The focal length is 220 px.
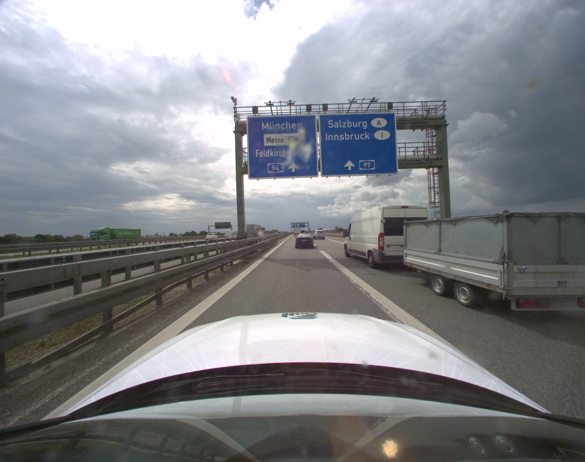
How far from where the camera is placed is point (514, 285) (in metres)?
3.28

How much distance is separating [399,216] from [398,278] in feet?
6.69

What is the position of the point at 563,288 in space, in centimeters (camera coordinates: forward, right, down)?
(289, 353, 76)

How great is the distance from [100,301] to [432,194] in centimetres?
1976

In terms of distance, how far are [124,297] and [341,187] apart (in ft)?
45.2

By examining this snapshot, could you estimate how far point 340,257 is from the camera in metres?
12.3

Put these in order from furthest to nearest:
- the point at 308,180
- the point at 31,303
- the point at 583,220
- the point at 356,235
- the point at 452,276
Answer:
the point at 308,180, the point at 356,235, the point at 31,303, the point at 452,276, the point at 583,220

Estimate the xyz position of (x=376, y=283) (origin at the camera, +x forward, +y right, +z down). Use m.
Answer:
(6.24, 2.28, 1.53)

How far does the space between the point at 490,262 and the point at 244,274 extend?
6.77 metres

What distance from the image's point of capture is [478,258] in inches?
153

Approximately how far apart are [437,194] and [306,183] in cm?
993

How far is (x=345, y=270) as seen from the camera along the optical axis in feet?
27.4

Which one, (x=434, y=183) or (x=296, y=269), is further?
(x=434, y=183)

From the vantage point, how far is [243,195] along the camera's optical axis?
50.1ft

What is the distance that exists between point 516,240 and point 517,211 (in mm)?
419

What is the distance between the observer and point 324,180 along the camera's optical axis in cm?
1525

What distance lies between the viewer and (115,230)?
53832 millimetres

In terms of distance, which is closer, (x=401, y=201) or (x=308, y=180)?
(x=401, y=201)

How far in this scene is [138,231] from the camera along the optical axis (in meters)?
61.5

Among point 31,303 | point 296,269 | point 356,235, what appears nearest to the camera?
point 31,303

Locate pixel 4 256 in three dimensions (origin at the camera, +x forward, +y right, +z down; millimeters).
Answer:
(17521, -23390, 2081)

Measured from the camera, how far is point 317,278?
22.9ft

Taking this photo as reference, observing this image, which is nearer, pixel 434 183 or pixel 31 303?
pixel 31 303
